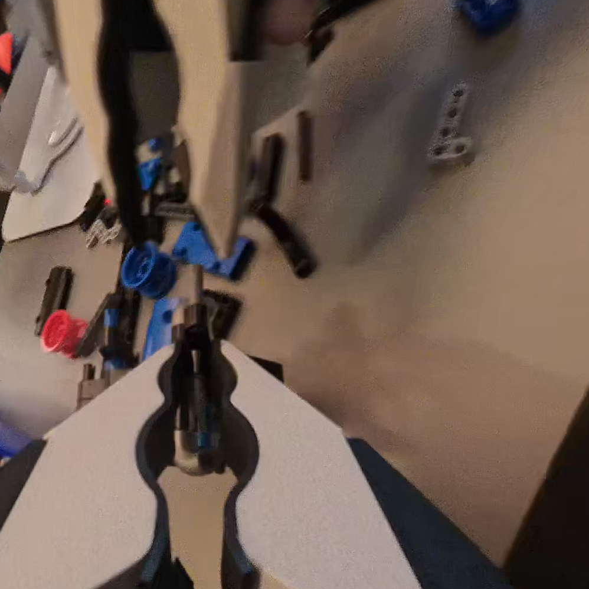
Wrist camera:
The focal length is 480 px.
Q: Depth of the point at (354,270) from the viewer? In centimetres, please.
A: 23 cm
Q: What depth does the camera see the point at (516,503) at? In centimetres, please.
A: 16 cm
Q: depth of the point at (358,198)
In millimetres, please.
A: 246 mm
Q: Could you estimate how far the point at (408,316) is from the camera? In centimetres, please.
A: 21 cm
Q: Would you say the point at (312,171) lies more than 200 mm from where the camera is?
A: Yes
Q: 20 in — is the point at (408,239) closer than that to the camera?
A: Yes
